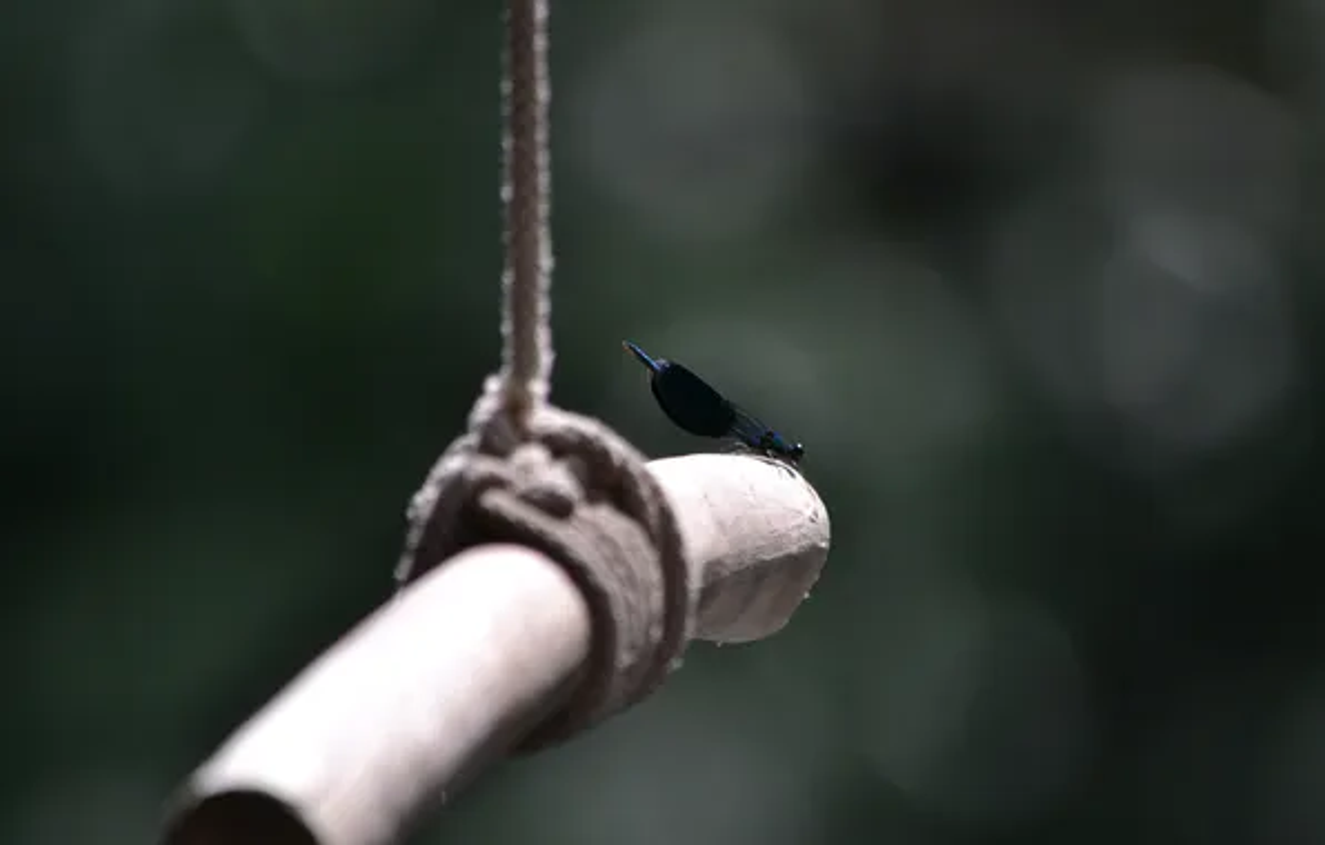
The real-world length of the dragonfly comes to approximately two inches.
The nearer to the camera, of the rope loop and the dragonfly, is the rope loop.
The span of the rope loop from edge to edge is two inches.
